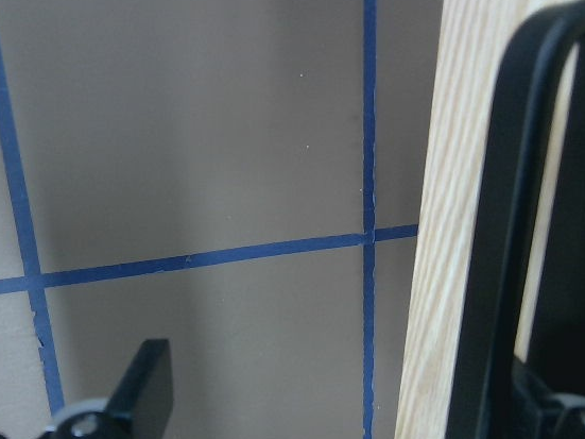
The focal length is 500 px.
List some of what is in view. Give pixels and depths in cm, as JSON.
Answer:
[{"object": "panel", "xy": [456, 241], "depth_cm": 17.2}, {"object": "handle bar", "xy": [515, 251], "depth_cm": 10.9}]

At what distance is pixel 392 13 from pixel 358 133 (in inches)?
3.30

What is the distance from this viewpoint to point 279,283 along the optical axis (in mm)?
367

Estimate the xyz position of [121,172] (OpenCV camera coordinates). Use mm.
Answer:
(-109, -30, 317)

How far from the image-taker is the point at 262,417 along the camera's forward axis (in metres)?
0.390

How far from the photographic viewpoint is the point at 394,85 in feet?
1.171

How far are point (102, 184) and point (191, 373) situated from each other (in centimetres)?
15.2

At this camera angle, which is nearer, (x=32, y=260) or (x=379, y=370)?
(x=32, y=260)

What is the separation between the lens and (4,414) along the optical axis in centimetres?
33.0

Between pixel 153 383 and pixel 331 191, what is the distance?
25.4 centimetres

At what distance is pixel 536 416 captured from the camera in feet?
0.353

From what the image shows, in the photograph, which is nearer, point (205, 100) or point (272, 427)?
point (205, 100)

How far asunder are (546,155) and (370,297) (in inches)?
11.71

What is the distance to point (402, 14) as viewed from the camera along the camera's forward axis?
34.7 centimetres

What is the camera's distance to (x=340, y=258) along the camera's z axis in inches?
14.83

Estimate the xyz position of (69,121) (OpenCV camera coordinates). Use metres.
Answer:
(-0.136, -0.060, 0.301)

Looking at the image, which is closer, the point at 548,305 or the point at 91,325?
the point at 548,305

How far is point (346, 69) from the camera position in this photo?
34.4cm
